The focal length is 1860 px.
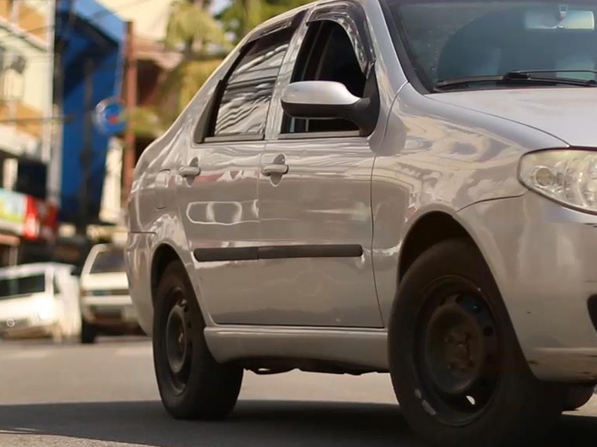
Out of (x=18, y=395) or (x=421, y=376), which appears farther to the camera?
(x=18, y=395)

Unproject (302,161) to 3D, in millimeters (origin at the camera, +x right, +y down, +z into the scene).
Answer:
(15, -236, 7108)

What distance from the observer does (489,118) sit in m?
5.95

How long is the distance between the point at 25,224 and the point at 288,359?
41.8 meters

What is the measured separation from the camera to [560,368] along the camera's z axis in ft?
18.3

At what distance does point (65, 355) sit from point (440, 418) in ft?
49.1

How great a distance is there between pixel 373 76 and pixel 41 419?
2733 mm

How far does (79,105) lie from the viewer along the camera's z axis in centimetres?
5604

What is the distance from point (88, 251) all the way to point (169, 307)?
47939mm

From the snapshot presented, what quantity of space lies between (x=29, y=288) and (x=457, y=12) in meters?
32.8

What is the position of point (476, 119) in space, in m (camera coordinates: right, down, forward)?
(0.58, -0.34, 6.00)

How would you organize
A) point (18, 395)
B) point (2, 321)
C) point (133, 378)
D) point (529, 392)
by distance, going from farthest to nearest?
point (2, 321) > point (133, 378) > point (18, 395) > point (529, 392)

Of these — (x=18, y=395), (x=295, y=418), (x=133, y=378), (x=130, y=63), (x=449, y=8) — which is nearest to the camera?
(x=449, y=8)

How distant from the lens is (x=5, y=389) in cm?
1206

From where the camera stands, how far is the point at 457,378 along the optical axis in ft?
19.6

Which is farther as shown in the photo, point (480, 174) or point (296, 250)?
point (296, 250)

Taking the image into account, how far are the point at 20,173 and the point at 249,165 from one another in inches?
1845

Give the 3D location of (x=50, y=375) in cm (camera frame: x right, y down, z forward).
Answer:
(-193, 118, 1442)

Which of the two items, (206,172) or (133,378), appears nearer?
(206,172)

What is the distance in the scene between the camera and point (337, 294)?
685 centimetres

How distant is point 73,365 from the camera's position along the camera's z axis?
1693cm

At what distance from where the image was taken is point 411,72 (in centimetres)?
667

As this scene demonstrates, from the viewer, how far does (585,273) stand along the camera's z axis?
543cm
